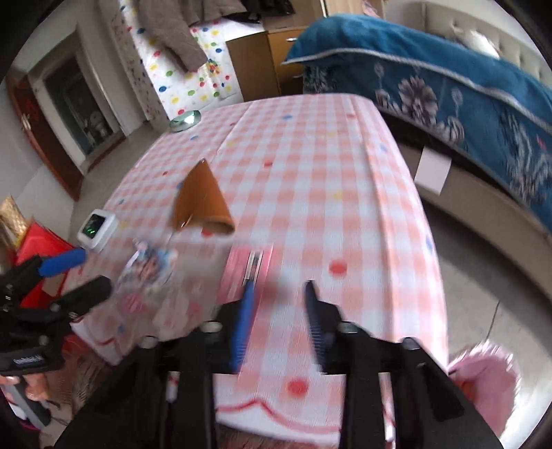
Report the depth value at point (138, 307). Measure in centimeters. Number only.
15.0
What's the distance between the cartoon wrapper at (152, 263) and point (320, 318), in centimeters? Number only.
16.5
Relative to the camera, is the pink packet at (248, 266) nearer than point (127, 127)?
yes
